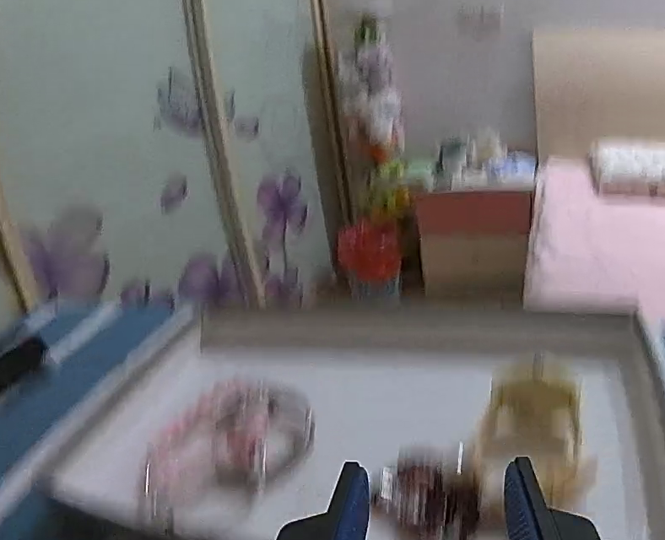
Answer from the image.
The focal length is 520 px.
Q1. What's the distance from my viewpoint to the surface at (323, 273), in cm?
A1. 223.8

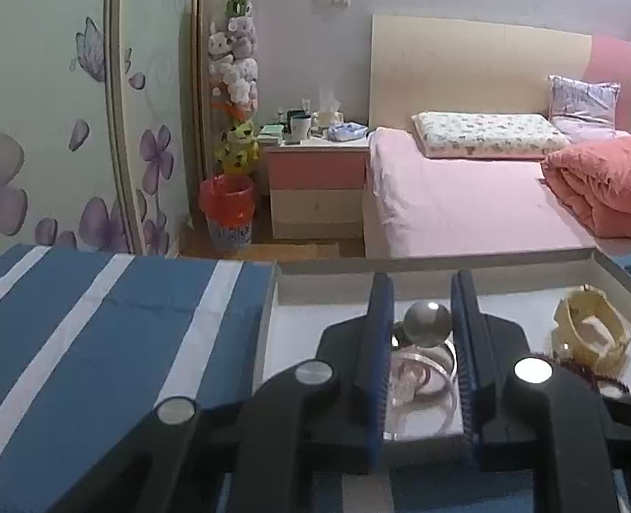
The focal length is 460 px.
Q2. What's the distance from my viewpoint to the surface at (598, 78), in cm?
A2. 189.5

